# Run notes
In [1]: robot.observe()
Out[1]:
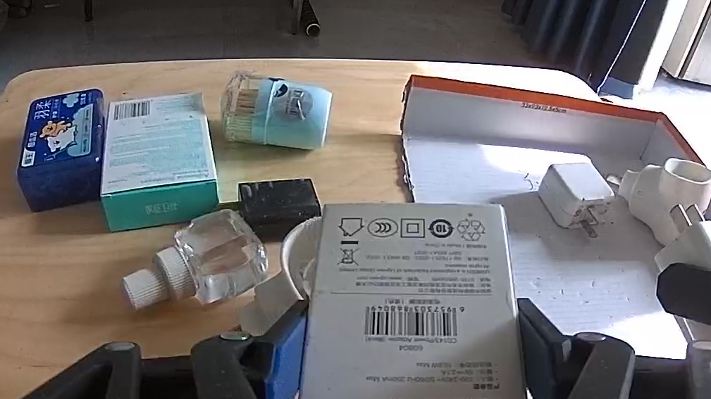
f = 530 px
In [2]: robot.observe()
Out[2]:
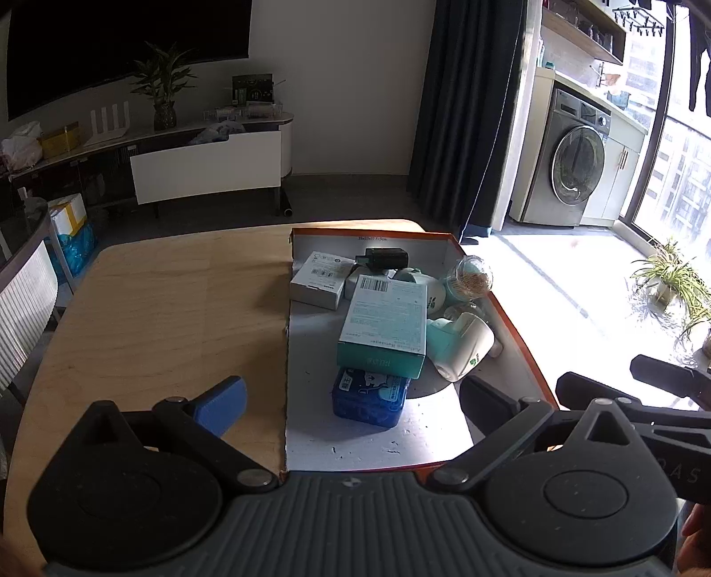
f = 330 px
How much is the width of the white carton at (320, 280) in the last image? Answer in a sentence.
The true width of the white carton at (320, 280) in the last image is 5.7 centimeters.
